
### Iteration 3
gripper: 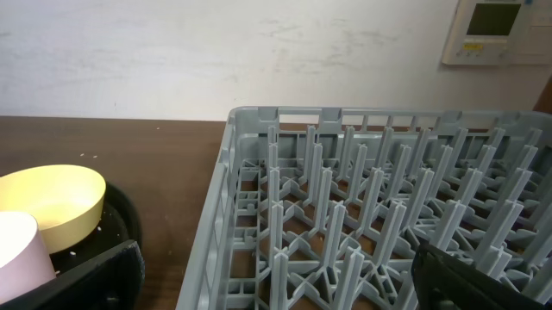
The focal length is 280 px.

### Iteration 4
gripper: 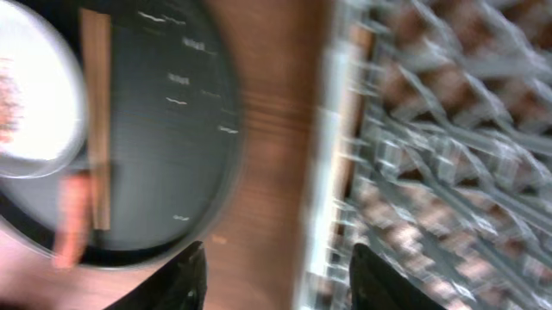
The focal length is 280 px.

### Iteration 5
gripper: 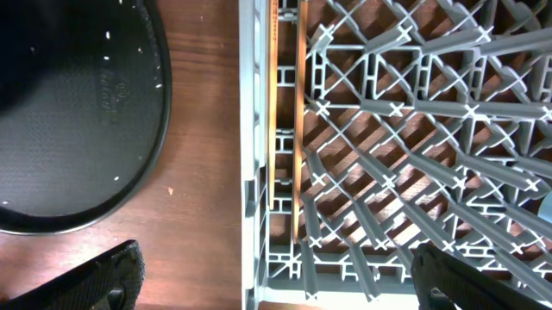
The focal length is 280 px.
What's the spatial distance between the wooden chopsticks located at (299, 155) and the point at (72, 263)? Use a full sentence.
distance from the wooden chopsticks located at (299, 155) to the point at (72, 263) is roughly 32.5cm

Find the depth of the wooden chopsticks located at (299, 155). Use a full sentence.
The wooden chopsticks located at (299, 155) are at a depth of 29.2cm.

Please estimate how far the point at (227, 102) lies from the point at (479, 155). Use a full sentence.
Measured point to point, the point at (227, 102) and the point at (479, 155) are 27.0cm apart.

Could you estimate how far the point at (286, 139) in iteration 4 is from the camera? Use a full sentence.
The point at (286, 139) in iteration 4 is at a depth of 28.6cm.

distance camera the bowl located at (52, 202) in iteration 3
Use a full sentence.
The bowl located at (52, 202) in iteration 3 sits 34.6cm from the camera.

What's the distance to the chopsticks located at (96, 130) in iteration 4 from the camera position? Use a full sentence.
Along the camera's viewing axis, the chopsticks located at (96, 130) in iteration 4 is 31.0cm out.

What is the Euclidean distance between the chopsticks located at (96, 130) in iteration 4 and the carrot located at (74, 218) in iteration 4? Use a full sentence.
The distance separating the chopsticks located at (96, 130) in iteration 4 and the carrot located at (74, 218) in iteration 4 is roughly 10.4cm.

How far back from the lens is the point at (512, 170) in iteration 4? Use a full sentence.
The depth at the point at (512, 170) in iteration 4 is 25.1cm.

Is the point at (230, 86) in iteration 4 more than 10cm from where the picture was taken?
yes

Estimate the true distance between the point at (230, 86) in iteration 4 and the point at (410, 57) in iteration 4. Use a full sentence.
From the point at (230, 86) in iteration 4 to the point at (410, 57) in iteration 4 it is 16.8cm.

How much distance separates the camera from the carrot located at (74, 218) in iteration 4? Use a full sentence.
The carrot located at (74, 218) in iteration 4 is at a depth of 31.2cm.

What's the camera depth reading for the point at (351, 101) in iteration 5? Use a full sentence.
As far as I can tell, the point at (351, 101) in iteration 5 is 28.5cm from the camera.

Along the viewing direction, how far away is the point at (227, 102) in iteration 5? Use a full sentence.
The z-distance from the camera to the point at (227, 102) in iteration 5 is 29.9cm.

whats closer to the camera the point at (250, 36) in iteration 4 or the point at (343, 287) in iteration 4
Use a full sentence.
In the comparison between the point at (250, 36) in iteration 4 and the point at (343, 287) in iteration 4, the closer to the camera is the point at (250, 36) in iteration 4.

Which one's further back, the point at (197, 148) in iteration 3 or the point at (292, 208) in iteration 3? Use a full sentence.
Out of the point at (197, 148) in iteration 3 and the point at (292, 208) in iteration 3, the one further from the camera is the point at (197, 148) in iteration 3.

